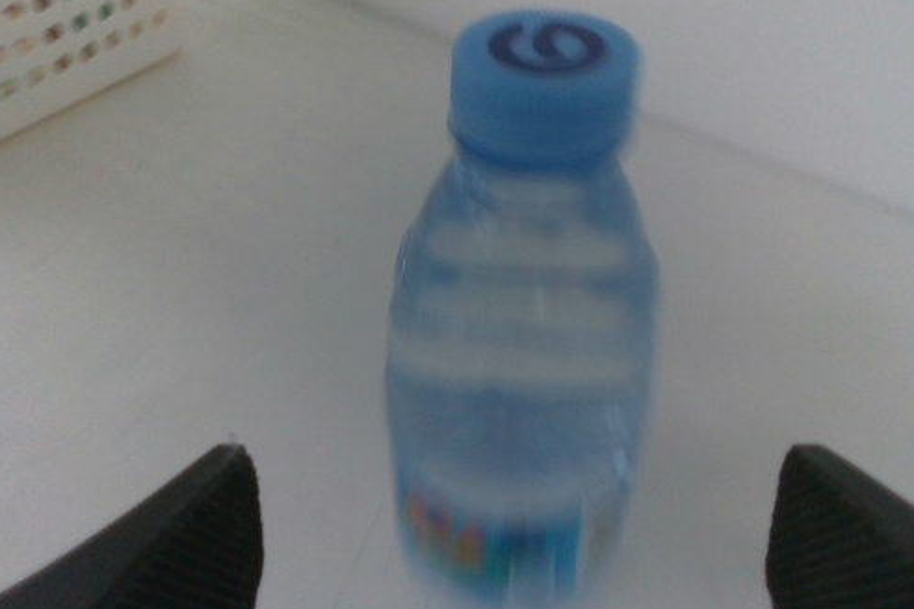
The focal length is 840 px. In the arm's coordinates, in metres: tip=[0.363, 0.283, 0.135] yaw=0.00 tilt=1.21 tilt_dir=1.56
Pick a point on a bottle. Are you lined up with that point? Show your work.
Bottle: at (528, 520)
Spot straight below the gripper: below the picture
Offset right in the picture ~ 0.009 m
Offset up in the picture ~ 0.050 m
Picture right, in the arm's axes = (cos(yaw), sin(yaw)) = (cos(0.00), sin(0.00)) = (1.000, 0.000)
Picture up, in the arm's axes = (-sin(yaw), cos(yaw)) = (0.000, 1.000)
Move = offset right * picture right + offset up * picture up = 0.009 * (1.000, 0.000) + 0.050 * (0.000, 1.000) = (0.009, 0.050) m
Target = tip + move = (0.363, 0.283) + (0.009, 0.050) = (0.372, 0.333) m
Distance to move = sqrt(0.009**2 + 0.050**2) = 0.051 m
Lined up (within 0.02 m)? 0.051 >= 0.02, so no
